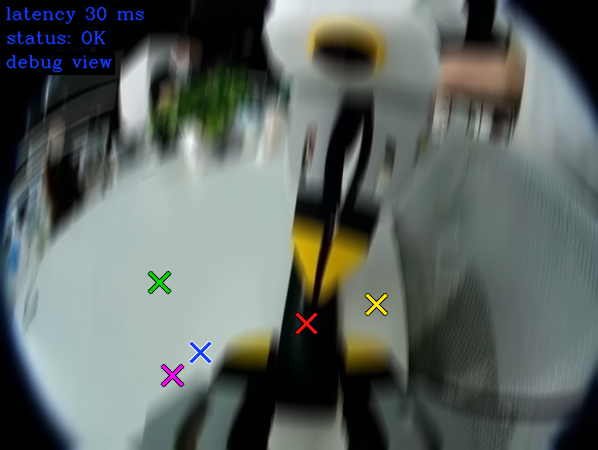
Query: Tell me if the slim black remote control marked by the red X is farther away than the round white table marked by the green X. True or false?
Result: false
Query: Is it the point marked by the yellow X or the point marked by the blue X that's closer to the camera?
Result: the point marked by the blue X
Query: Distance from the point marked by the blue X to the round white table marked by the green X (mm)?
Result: 96 mm
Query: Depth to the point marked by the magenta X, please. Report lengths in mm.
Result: 90 mm
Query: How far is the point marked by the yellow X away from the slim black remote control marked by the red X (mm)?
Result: 62 mm
